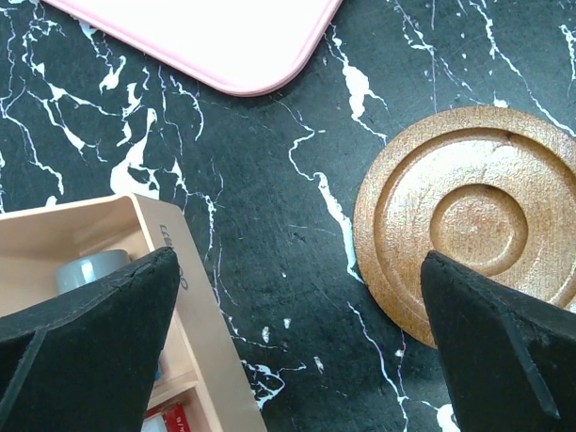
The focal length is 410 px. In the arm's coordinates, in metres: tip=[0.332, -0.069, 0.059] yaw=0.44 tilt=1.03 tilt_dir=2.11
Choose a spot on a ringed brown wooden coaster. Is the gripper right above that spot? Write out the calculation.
Ringed brown wooden coaster: at (486, 189)
Going straight down, the gripper lands at: (315, 261)
Offset right in the image ≈ 0.078 m
Offset up in the image ≈ 0.031 m
Image right, in the arm's axes = (cos(yaw), sin(yaw)) = (cos(0.44), sin(0.44)) = (0.905, 0.426)
Image up, in the arm's axes = (-sin(yaw), cos(yaw)) = (-0.426, 0.905)
Move = offset right × image right + offset up × image up = 0.078 × (0.905, 0.426) + 0.031 × (-0.426, 0.905) = (0.057, 0.061) m
Goal = tip + move = (0.332, -0.069) + (0.057, 0.061) = (0.389, -0.008) m
Length of the move = √(0.057² + 0.061²) = 0.083 m
Lined up (within 0.02 m)? 0.083 ≥ 0.02, so no
